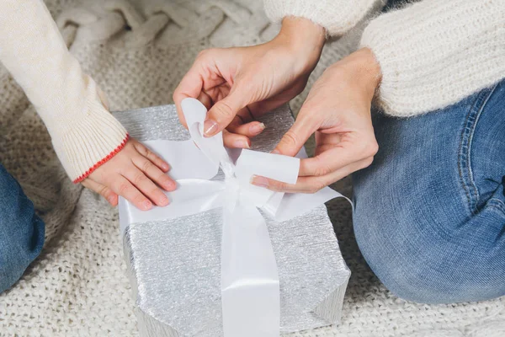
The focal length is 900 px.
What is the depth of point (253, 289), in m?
0.842
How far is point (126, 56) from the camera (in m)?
1.226
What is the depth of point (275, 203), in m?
0.878
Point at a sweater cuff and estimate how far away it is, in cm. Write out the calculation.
Pixel: (89, 141)
Opposite edges: (64, 168), (114, 118)
Apparent size = √((114 − 64)² + (168 − 118)²) = 71 px
True size ≈ 7.3 cm
Depth = focal length × true size ÷ apparent size = 900 × 7.3 ÷ 71 = 92.5 cm
